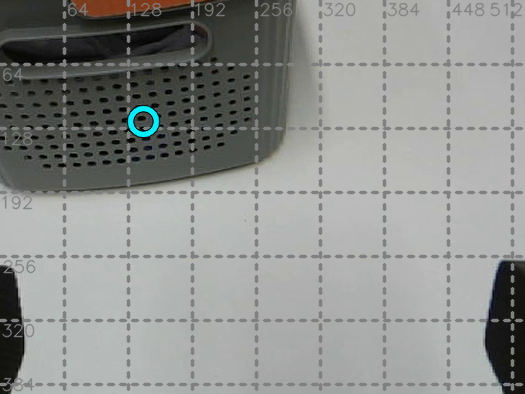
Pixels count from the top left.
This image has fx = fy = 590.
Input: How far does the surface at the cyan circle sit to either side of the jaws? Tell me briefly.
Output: Estimate: 7.0 cm left.
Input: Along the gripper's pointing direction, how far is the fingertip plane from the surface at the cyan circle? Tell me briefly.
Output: 27.5 cm.
